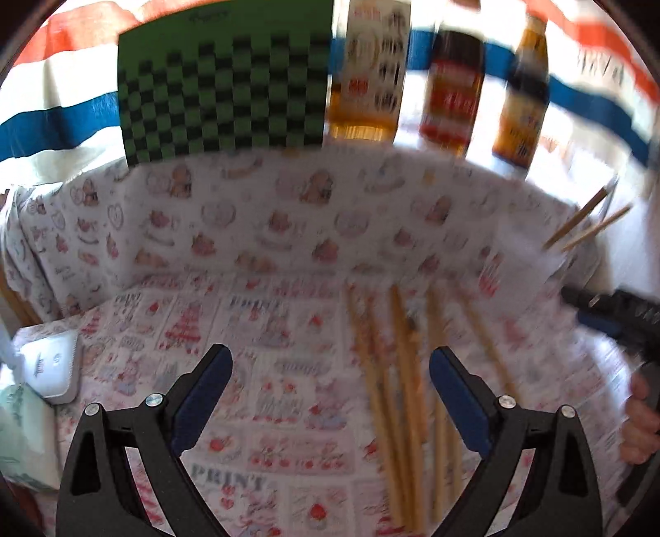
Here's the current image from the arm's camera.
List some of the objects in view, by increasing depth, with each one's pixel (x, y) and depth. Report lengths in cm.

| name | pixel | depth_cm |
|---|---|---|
| wooden chopstick | [393, 481] | 12.5 |
| green checkered board | [234, 91] | 13.4 |
| wooden chopstick | [402, 457] | 13.8 |
| wooden chopstick | [456, 443] | 14.2 |
| wooden chopstick | [406, 359] | 20.1 |
| wooden chopstick | [414, 338] | 22.3 |
| wooden chopstick | [485, 339] | 22.5 |
| wooden chopstick | [436, 333] | 22.9 |

